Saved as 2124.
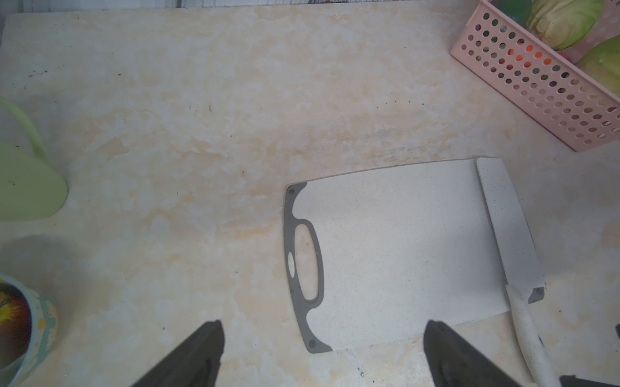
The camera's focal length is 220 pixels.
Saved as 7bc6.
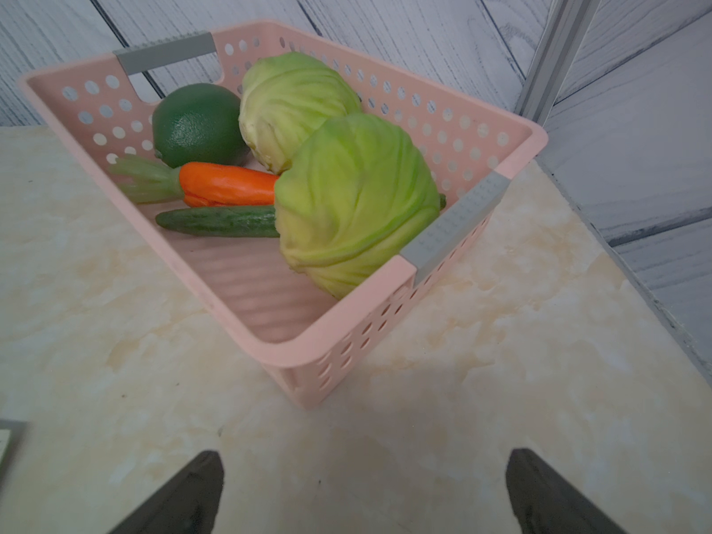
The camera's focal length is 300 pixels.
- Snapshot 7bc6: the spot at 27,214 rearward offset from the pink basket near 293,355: 5.9in
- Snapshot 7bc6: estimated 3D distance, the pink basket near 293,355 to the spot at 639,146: 14.2in
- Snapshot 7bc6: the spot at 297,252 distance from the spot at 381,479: 4.3in
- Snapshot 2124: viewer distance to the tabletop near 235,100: 12.3in
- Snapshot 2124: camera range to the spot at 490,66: 13.5in
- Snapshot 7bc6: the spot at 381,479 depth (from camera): 5.5in
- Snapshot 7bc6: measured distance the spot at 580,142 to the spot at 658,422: 11.1in
